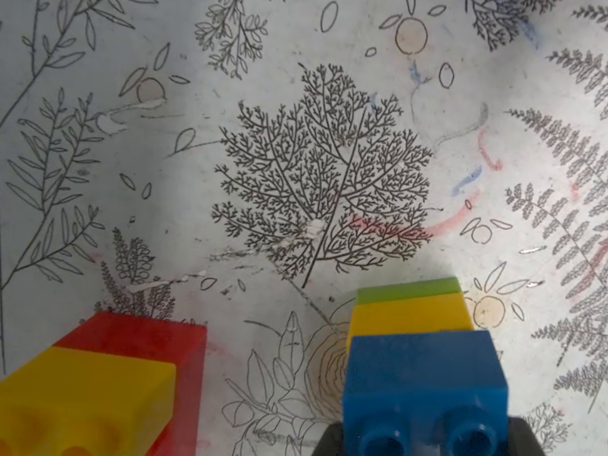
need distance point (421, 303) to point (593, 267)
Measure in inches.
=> 2.2
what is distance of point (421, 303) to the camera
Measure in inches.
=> 4.6
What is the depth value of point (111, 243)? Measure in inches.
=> 5.6
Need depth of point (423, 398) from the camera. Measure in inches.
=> 3.0
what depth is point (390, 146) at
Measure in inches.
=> 4.7
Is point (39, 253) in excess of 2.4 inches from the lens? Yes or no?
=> Yes
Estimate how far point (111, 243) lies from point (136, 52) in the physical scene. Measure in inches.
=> 2.0
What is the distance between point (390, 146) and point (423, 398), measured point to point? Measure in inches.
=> 2.6
